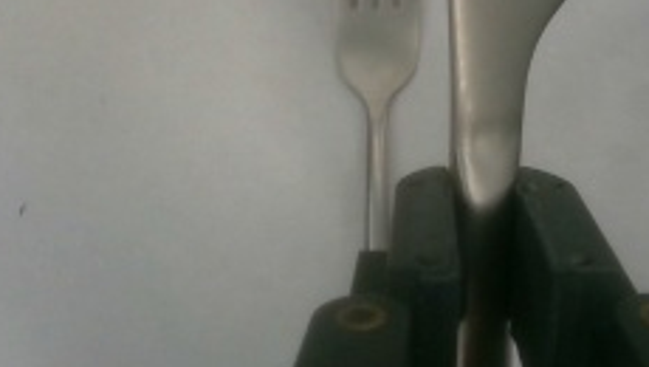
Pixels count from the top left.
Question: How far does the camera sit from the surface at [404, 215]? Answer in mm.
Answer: 88 mm.

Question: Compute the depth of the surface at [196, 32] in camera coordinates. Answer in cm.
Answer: 18.0 cm.

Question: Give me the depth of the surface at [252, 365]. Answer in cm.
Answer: 16.7 cm.

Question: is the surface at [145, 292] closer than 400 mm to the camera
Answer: Yep.

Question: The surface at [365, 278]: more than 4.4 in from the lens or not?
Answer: Nope.

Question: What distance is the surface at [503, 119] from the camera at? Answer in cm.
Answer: 8.9 cm.

